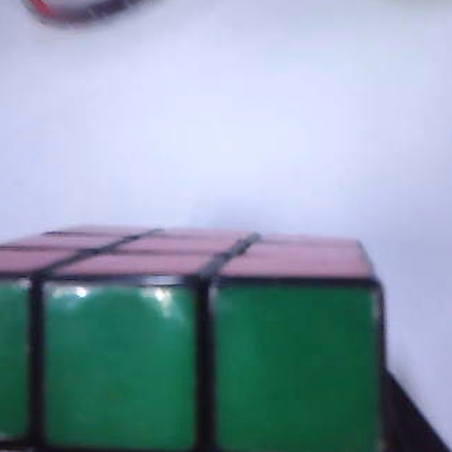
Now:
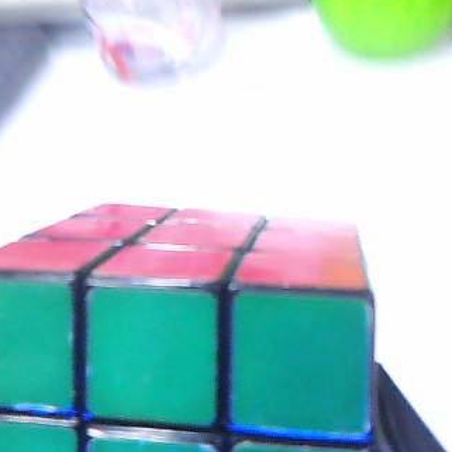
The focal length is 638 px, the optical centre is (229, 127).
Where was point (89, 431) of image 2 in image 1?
moved
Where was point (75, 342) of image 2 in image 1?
moved
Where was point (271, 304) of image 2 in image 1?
moved
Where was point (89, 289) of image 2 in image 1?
moved
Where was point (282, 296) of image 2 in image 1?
moved
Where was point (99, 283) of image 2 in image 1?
moved
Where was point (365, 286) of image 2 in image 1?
on the gripper
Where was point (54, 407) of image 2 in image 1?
moved
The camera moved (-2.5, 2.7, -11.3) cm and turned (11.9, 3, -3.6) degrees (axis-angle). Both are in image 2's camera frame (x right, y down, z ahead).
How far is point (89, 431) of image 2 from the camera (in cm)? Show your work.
In image 1: it moved, so can't triangulate
Depth by eye ≈ 8.6 cm
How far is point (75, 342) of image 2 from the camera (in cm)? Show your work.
In image 1: it moved, so can't triangulate
Depth by eye ≈ 8.5 cm
